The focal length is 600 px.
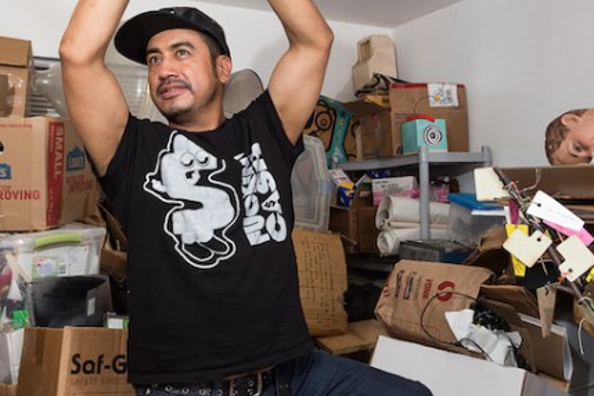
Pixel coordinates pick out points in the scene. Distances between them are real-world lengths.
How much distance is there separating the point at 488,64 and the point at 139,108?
6.02 feet

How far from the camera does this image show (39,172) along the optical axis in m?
2.13

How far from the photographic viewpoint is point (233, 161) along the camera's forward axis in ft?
4.32

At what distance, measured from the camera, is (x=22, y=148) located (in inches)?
83.3

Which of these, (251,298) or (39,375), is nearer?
(251,298)

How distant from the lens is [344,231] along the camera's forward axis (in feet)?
10.7

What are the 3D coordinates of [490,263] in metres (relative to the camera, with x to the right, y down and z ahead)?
(0.68, 0.23, 2.11)

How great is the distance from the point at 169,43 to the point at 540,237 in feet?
3.21

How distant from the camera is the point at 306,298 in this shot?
256 cm

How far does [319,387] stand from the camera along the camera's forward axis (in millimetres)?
1320

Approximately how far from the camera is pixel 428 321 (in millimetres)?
1931

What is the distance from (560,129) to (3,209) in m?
1.95

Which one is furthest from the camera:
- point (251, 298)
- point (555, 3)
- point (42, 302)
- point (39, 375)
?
point (555, 3)

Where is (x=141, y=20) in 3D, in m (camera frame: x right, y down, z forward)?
(-0.37, -0.42, 1.39)

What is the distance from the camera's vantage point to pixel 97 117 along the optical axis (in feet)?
4.02

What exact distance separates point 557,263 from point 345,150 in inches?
114

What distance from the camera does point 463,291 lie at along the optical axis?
188cm

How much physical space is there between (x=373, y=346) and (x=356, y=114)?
148 cm

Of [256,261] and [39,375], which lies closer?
[256,261]

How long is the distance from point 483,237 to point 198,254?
1245mm

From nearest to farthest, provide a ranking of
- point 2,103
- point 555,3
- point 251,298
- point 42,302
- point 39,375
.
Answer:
point 251,298
point 39,375
point 42,302
point 2,103
point 555,3

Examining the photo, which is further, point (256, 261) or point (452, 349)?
point (452, 349)

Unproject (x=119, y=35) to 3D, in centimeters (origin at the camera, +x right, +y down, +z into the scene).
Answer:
(-43, -39, 142)
